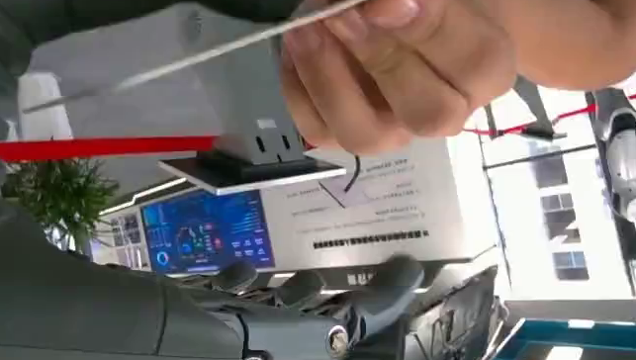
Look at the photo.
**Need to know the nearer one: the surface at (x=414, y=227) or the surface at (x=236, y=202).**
The surface at (x=414, y=227) is closer to the camera.

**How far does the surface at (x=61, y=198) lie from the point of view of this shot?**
2.27 m.

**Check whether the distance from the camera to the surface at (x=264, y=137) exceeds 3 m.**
No

